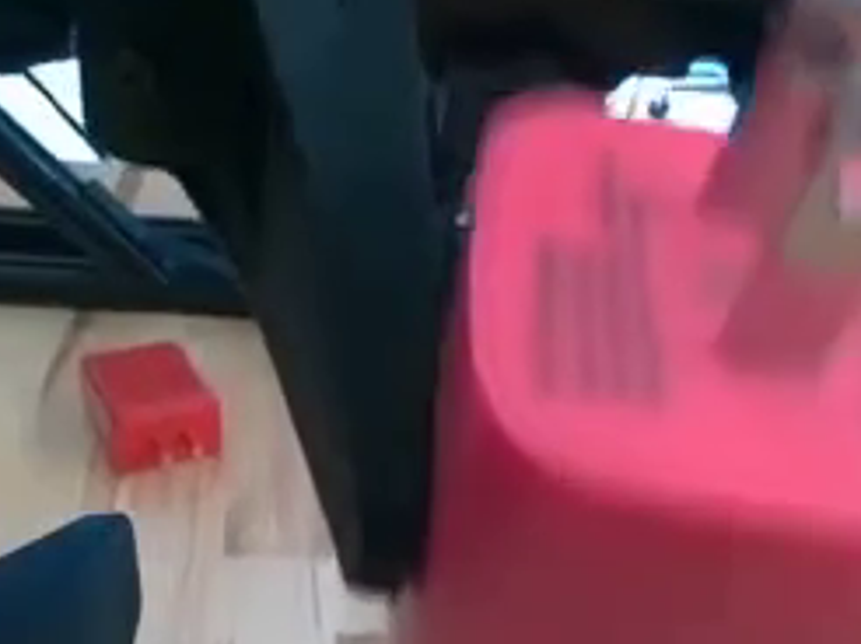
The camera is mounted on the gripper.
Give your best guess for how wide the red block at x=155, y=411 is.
0.048 m
